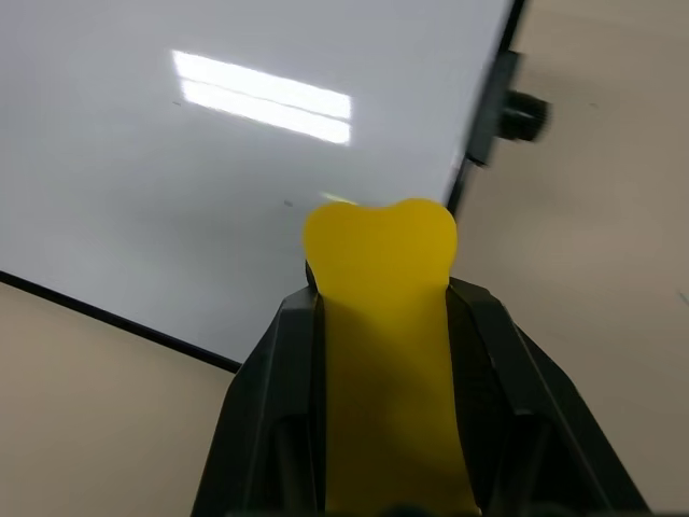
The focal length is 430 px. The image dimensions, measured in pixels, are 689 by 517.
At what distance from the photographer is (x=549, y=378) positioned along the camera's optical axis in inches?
2.57

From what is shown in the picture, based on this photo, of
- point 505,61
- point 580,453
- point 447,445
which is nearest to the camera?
point 580,453

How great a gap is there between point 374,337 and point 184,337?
9.2 cm

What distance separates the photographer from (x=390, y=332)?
8.6 cm

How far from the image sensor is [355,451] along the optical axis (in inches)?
3.23

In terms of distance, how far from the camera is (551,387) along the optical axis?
6.4cm

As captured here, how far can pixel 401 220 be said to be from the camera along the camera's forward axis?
9.2cm

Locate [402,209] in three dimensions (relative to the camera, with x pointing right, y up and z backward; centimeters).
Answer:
(1.4, 1.1, -9.2)

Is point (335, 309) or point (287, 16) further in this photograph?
point (287, 16)

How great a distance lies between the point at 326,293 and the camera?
0.087m

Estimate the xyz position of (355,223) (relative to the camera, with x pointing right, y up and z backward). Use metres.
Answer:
(0.003, 0.008, -0.092)

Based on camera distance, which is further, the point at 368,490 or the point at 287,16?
the point at 287,16

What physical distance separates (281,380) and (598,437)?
1.84 inches

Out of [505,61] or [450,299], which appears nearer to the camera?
[450,299]

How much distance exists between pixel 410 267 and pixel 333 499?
4.6 centimetres

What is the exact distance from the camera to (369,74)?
13.8cm

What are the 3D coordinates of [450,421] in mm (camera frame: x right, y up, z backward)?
(22, -32, -83)

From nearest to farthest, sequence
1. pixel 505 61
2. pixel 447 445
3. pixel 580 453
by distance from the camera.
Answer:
pixel 580 453 < pixel 447 445 < pixel 505 61

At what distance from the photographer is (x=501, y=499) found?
0.217 feet

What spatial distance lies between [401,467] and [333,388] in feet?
0.065

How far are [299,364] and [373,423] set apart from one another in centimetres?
2.7

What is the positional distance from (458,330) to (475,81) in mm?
90

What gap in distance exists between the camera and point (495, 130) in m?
0.136
